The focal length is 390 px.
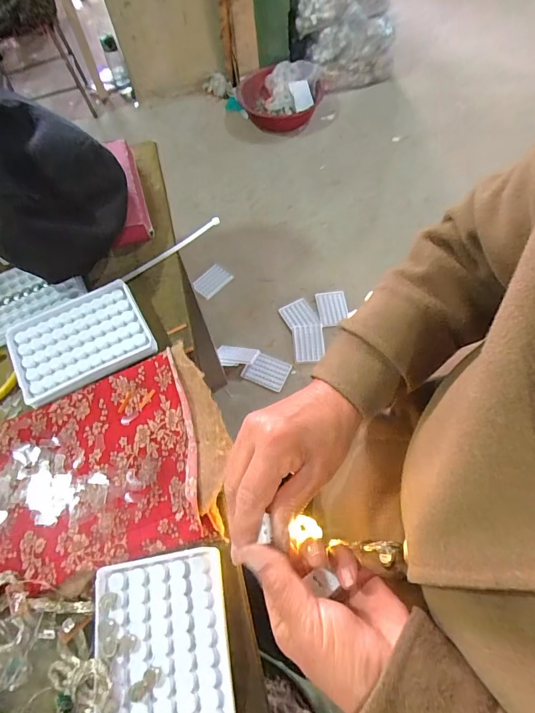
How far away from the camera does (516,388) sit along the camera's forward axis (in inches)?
7.19

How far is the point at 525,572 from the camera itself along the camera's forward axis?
7.05 inches

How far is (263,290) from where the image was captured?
128.1 cm

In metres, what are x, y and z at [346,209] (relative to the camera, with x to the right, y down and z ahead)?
(0.291, -0.542, 1.435)

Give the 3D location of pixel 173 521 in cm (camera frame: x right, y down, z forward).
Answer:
(-7.7, 13.5, 31.8)

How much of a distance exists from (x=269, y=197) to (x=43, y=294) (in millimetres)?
1174

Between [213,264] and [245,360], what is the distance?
1.256 feet

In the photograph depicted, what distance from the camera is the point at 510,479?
7.31 inches

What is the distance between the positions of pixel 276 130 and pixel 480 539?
176.6 centimetres

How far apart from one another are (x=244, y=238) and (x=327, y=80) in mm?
905

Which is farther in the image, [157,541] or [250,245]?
[250,245]

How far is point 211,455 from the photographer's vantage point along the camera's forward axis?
1.110 ft

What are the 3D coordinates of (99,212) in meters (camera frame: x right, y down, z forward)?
(-0.183, -0.157, 0.424)

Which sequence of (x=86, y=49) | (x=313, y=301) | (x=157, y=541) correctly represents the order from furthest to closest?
(x=86, y=49) → (x=313, y=301) → (x=157, y=541)

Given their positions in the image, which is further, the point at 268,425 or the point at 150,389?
the point at 150,389

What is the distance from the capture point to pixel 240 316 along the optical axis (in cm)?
123.3

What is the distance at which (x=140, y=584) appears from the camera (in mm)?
296

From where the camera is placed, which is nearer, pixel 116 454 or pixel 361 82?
pixel 116 454

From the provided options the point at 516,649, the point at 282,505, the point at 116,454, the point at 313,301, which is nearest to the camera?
the point at 516,649

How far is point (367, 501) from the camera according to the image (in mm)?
363

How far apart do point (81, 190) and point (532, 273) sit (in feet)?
1.38

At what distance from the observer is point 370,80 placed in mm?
1678

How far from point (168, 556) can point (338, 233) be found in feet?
4.19
